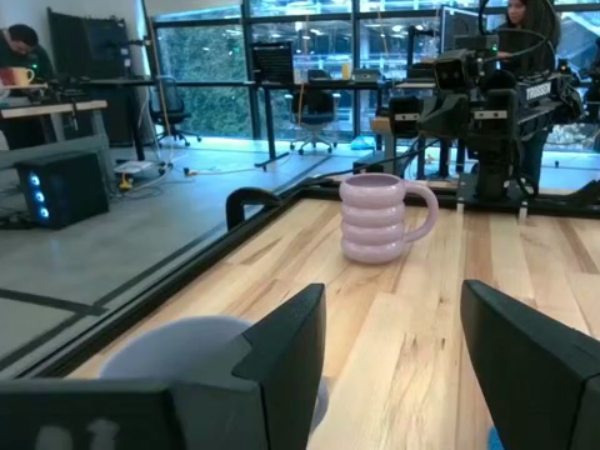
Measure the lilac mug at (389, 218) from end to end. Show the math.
Physical span: about 11.7 cm
Endpoints: (389, 175), (389, 260)
Apparent span = 260 - 175 = 85 px
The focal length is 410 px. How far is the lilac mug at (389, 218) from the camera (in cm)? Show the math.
Depth = focal length * physical span / apparent span = 410 * 11.7 / 85 = 56.4 cm
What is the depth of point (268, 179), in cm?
373.9
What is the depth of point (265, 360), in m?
0.064
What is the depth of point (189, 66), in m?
4.740
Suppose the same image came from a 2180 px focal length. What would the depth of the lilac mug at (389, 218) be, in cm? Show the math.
Depth = focal length * physical span / apparent span = 2180 * 11.7 / 85 = 300.1 cm
